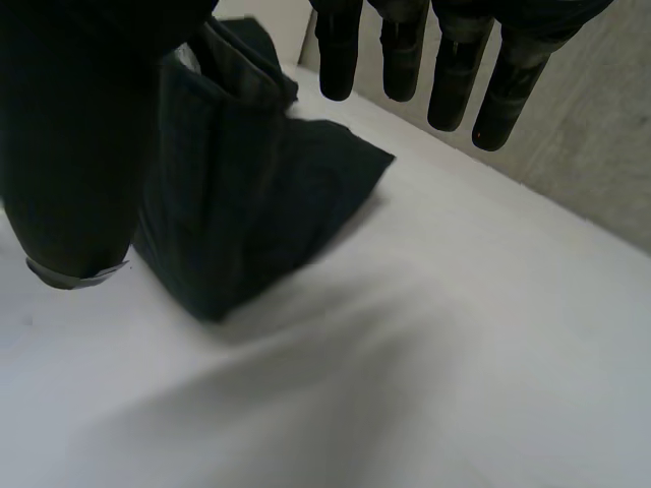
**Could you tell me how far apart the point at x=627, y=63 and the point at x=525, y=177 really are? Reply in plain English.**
Roughly 196 mm.

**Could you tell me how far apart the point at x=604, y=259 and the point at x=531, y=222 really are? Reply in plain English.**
Roughly 92 mm.

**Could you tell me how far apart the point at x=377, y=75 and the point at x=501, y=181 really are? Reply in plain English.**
Roughly 342 mm.

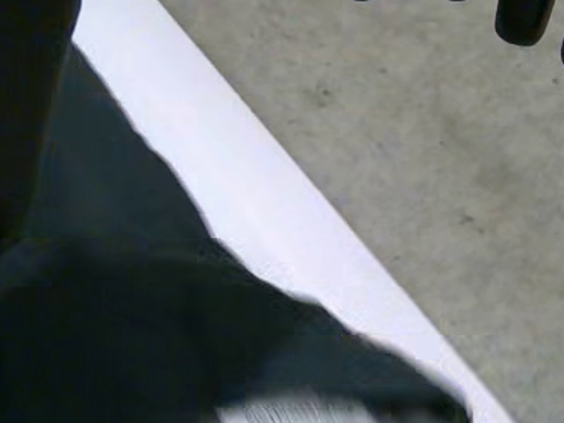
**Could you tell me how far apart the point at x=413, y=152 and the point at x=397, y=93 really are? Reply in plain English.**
Roughly 63 mm.

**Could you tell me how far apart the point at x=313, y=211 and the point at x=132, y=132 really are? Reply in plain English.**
Roughly 225 mm.

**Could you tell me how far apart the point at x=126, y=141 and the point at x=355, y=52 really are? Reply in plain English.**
Roughly 282 mm.

